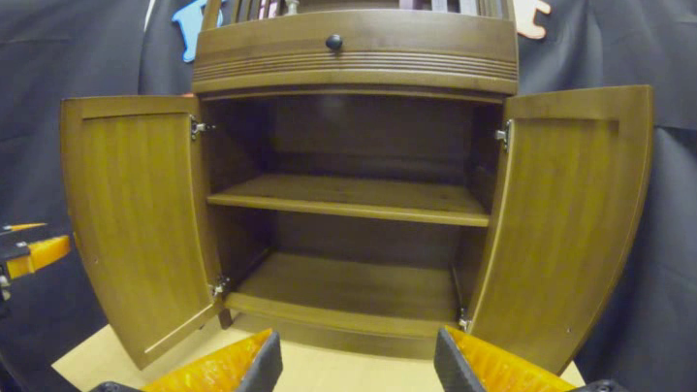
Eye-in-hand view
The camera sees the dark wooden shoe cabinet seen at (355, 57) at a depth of 42.3 centimetres.
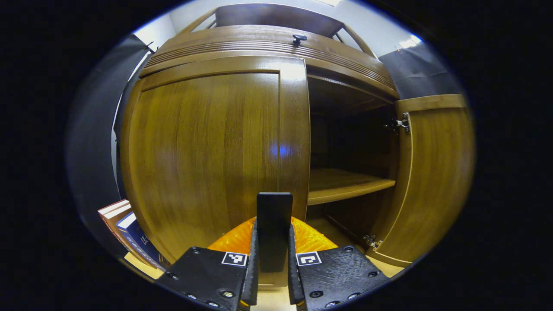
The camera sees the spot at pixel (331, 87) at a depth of 21.4 centimetres.
